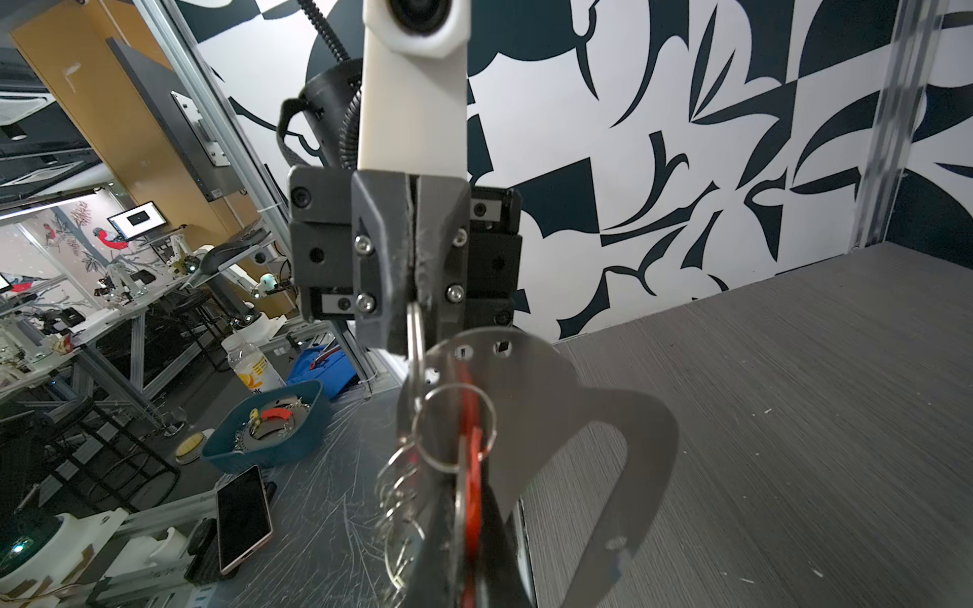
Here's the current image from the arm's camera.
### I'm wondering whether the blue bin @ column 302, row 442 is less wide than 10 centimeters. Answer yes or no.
no

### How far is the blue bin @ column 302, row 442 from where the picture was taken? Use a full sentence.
The camera sees the blue bin @ column 302, row 442 at a depth of 64.0 centimeters.

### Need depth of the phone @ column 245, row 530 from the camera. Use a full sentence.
The picture puts the phone @ column 245, row 530 at a depth of 53.2 centimeters.

